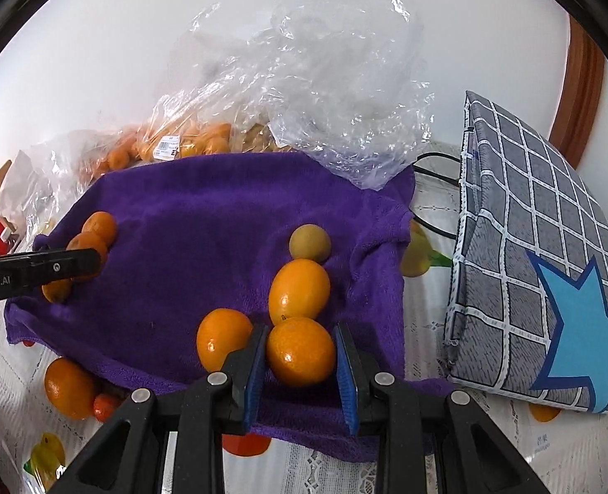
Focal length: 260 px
Need to know how much deeper the point at 181,144 is than the point at 359,144. Answer: The gap is 9.1 centimeters.
Please identify which of the point at 415,252 and the point at 245,340 is nearest the camera. Answer: It's the point at 245,340.
How far do you reckon the point at 284,358 is from the point at 415,252? Answer: The distance is about 13.5 centimeters.
Range to the point at 284,358? Answer: Maybe 9.8 centimeters.
Is the point at 277,247 or is the point at 241,333 the farther one from the camera? Answer: The point at 277,247 is deeper.
what is distance between the point at 241,333 and the point at 359,144 Answer: Best guess: 16.8 centimeters.
